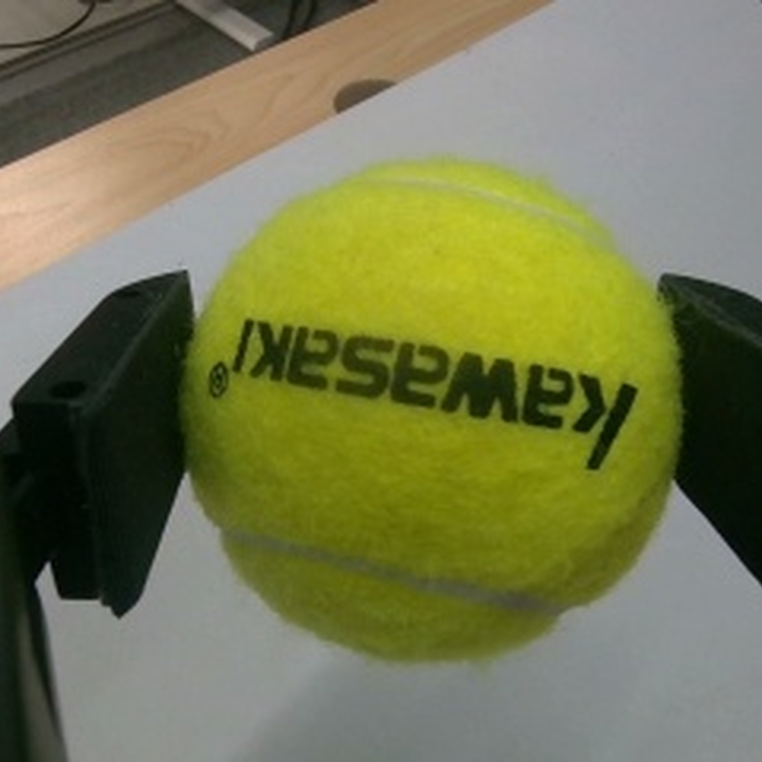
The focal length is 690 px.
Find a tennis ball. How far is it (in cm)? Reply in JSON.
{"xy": [430, 404], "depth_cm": 8.1}
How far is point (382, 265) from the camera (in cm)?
8.4
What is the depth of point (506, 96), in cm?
36.6
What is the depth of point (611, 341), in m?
0.08
